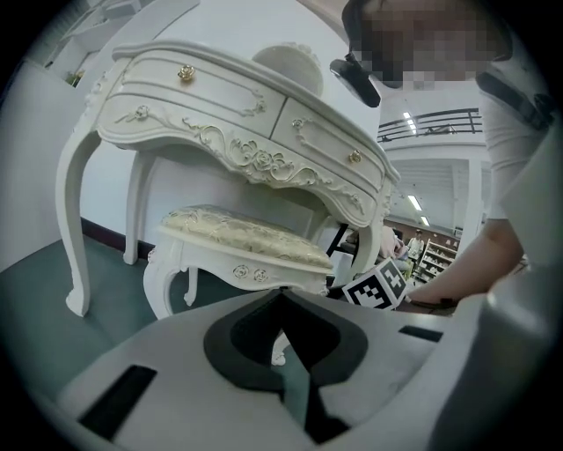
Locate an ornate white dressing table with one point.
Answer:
(229,131)
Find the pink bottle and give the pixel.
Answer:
not in this picture
